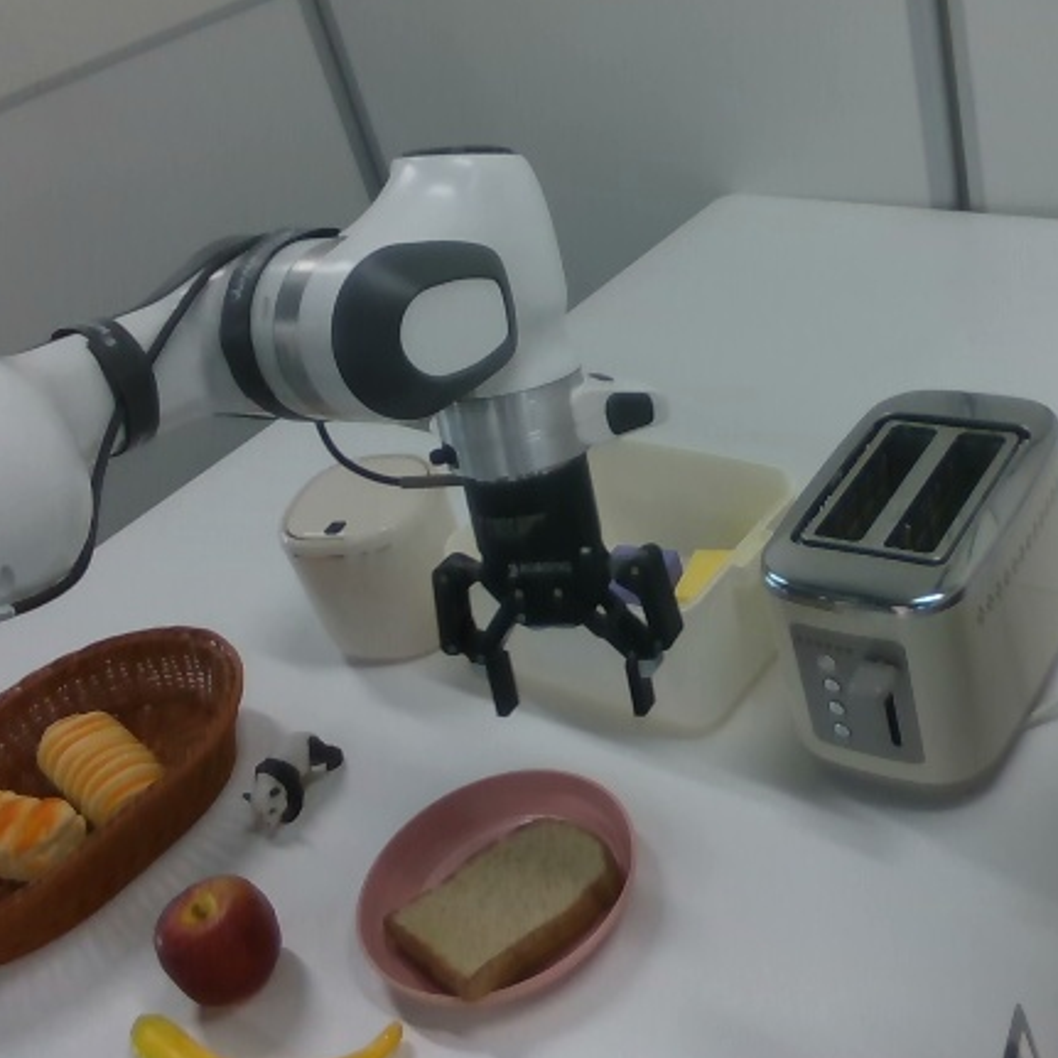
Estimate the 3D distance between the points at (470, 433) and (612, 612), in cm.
14.5
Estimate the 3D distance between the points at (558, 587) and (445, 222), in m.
0.228
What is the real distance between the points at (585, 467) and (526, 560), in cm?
6.4
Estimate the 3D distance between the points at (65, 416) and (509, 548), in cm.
29.2
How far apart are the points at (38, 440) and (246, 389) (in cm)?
20.1
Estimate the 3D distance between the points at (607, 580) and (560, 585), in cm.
2.7
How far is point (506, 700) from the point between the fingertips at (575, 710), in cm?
4.4
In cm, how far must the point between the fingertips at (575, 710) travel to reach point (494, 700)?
5.1
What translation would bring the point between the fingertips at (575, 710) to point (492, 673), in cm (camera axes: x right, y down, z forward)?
-5.1, -2.3, -0.5
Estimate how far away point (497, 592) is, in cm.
89.5
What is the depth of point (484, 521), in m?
0.854
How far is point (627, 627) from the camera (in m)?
0.900
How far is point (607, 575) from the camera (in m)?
0.874
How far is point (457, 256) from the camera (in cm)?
75.6
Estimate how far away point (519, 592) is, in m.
0.881
